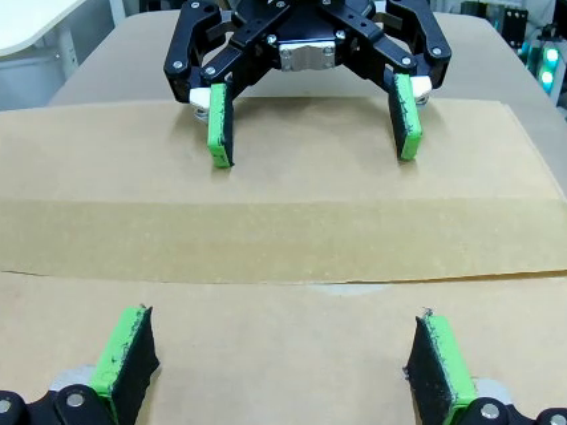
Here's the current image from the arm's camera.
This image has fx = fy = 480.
**How far is the spot at column 511, row 24 from me, looking through this camera?
1. 72 cm
2. 37 cm
3. 143 cm**
3.

**Where along the depth axis is the tape near column 233, row 242, counting from the camera?
1. 19 cm
2. 27 cm**
1.

**Tell me which of the spot at column 86, row 75 and the spot at column 368, row 160 is more distant from the lens.
1. the spot at column 368, row 160
2. the spot at column 86, row 75**
2.

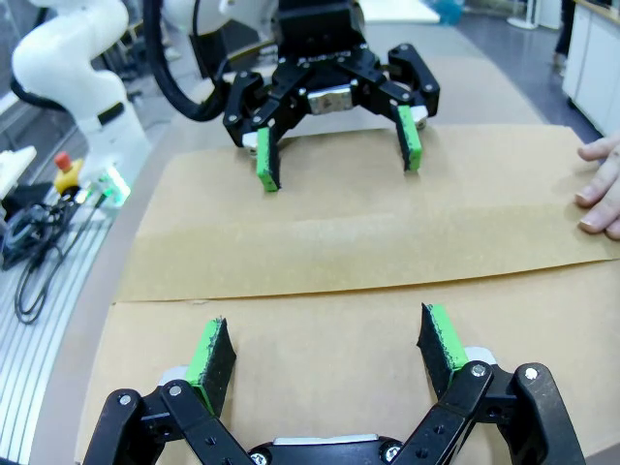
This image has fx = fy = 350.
**How far is the box near column 339, row 222 from me, looking through this camera?
1. 20 cm
2. 68 cm
3. 37 cm
4. 11 cm**
1.

**Where along the depth axis is the spot at column 198, row 201, counting from the camera?
1. 23 cm
2. 16 cm**
1.

**Tell me which of the spot at column 125, row 117 and the spot at column 582, row 161 is more distant from the lens.
1. the spot at column 125, row 117
2. the spot at column 582, row 161**
1.

